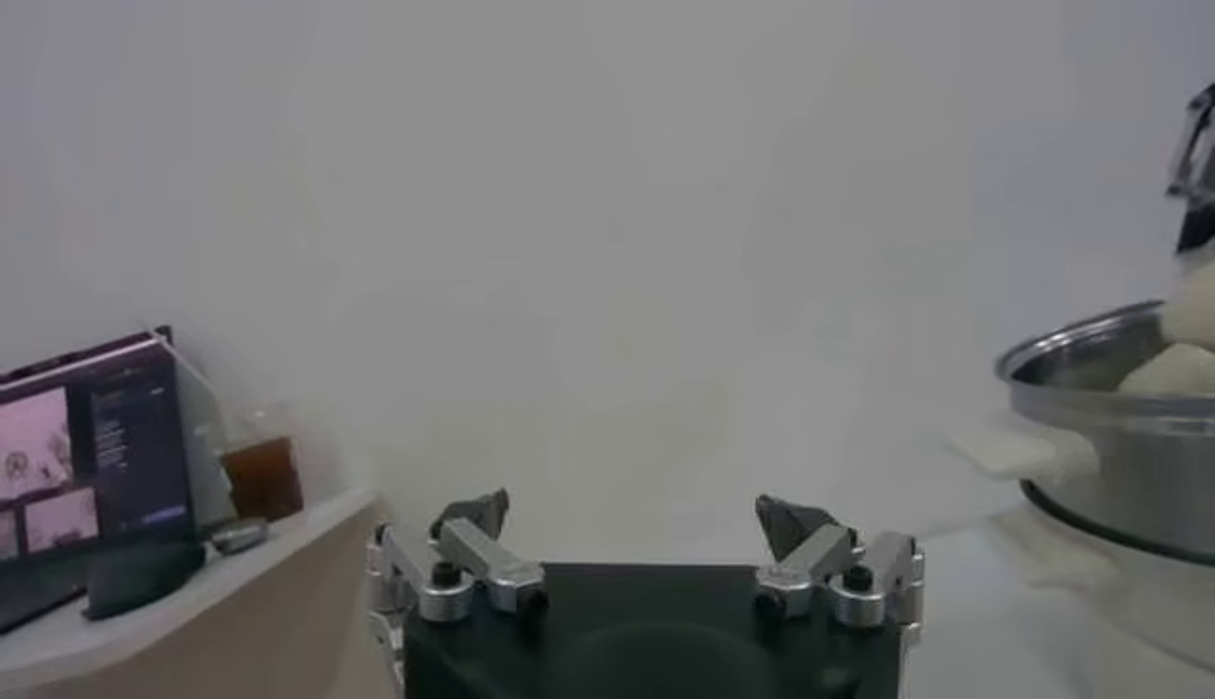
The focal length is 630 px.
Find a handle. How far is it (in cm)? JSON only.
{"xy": [1010, 447], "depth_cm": 31.1}
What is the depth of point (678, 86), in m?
0.637
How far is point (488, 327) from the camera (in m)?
0.683
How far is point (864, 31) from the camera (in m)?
0.611
